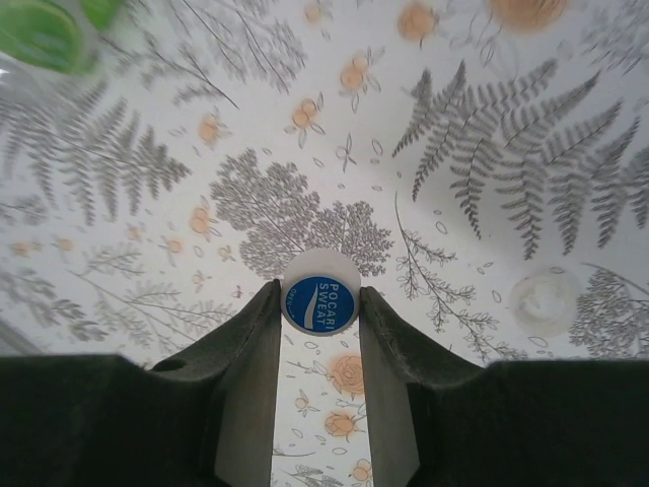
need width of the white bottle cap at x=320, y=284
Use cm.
It's about 2.5 cm across.
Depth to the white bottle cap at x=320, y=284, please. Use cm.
Its depth is about 12.9 cm.
